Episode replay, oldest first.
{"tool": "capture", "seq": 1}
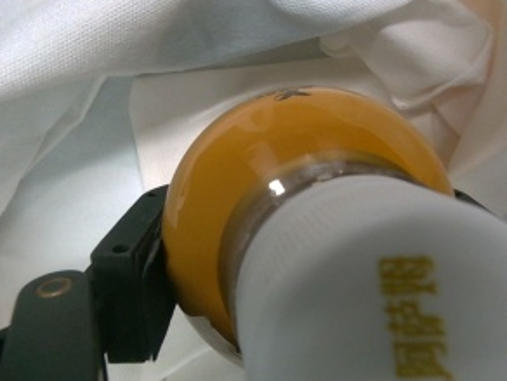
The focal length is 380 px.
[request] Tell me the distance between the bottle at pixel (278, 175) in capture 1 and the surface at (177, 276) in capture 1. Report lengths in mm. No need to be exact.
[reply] Roughly 36 millimeters in a straight line.
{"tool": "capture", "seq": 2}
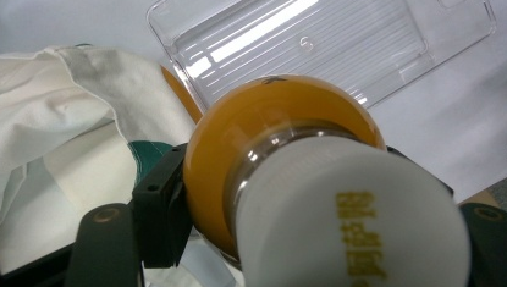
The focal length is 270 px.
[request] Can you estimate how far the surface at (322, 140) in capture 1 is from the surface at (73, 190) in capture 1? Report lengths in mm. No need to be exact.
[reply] Estimated: 154 millimeters.
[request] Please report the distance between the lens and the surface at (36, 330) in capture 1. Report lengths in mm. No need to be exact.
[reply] It's about 67 millimeters away.
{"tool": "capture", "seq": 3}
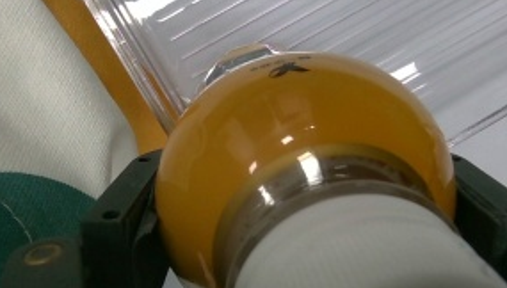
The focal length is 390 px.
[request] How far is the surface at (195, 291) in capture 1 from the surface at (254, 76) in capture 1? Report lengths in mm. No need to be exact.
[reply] approx 127 millimeters
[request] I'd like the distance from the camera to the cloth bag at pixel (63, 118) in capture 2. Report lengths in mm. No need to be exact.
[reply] About 196 millimeters from the camera.
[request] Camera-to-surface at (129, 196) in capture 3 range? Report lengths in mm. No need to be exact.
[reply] The depth is 80 millimeters.
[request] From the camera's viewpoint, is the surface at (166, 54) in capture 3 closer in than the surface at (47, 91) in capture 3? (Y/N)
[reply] N
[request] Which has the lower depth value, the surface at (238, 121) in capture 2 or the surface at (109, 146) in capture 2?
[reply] Should be the surface at (238, 121) in capture 2.
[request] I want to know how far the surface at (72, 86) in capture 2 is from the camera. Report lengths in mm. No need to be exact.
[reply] 209 millimeters or so.
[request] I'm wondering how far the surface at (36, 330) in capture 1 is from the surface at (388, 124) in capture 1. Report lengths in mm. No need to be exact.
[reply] About 83 millimeters, straight-line.
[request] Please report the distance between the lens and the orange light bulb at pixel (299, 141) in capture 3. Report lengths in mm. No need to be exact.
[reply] The depth is 67 millimeters.
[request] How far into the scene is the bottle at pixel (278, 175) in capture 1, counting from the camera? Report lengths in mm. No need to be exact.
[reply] It's 82 millimeters away.
